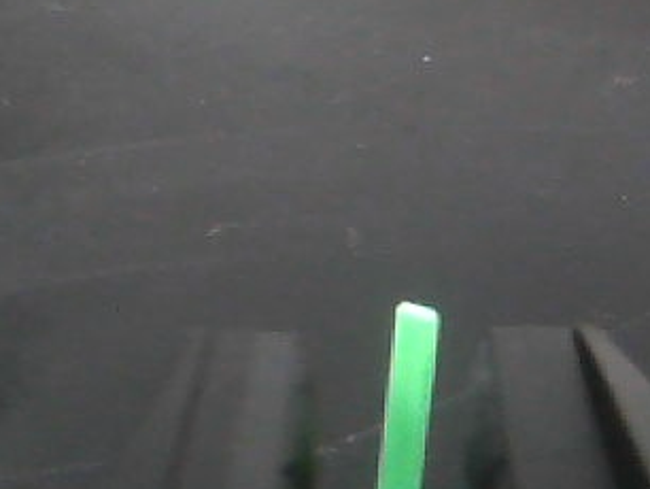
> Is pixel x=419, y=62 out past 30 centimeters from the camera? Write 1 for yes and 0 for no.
1
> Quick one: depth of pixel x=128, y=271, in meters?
Roughly 0.303 meters.
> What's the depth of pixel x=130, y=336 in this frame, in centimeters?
Looks like 28.3 centimeters.
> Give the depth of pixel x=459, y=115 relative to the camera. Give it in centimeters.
Around 33.2 centimeters.
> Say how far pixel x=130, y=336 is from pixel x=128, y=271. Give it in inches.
Roughly 1.1 inches.
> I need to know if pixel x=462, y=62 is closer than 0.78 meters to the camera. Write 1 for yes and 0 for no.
1
